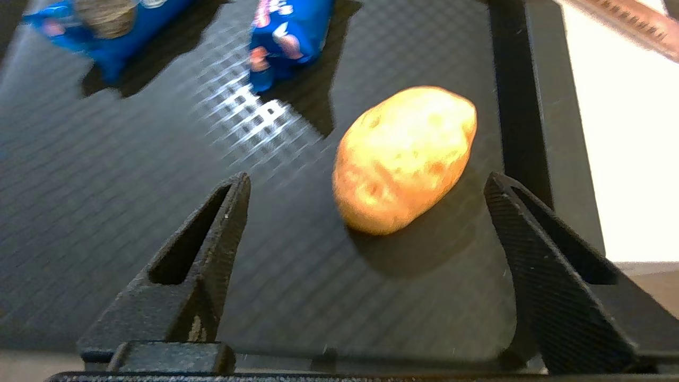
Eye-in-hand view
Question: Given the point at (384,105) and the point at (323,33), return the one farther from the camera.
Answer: point at (323,33)

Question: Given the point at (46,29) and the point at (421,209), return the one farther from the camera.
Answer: point at (46,29)

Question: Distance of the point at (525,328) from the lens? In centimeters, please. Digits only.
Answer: 19.3

